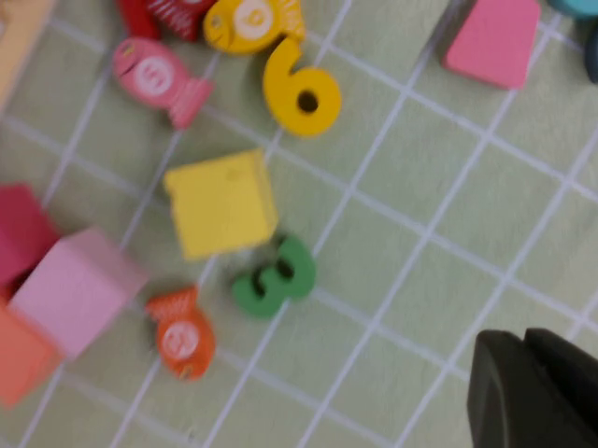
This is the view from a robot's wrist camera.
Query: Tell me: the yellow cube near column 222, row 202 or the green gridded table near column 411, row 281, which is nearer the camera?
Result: the yellow cube
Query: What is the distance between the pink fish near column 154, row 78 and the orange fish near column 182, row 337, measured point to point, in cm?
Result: 11.1 centimetres
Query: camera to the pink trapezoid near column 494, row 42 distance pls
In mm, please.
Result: 227 millimetres
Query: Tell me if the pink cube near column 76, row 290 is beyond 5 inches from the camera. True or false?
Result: true
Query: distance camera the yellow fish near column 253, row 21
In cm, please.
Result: 22.9 centimetres
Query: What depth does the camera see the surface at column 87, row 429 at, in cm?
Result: 27.4 centimetres
